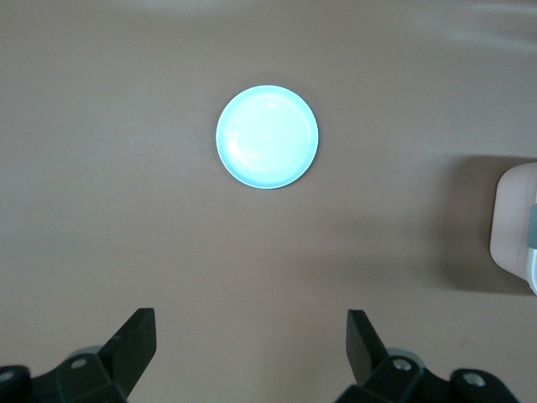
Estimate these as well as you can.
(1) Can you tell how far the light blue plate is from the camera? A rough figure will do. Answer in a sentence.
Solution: From the viewpoint of this photo, the light blue plate is 595 millimetres away.
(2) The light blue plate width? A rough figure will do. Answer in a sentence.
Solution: For the light blue plate, the width is 184 millimetres.
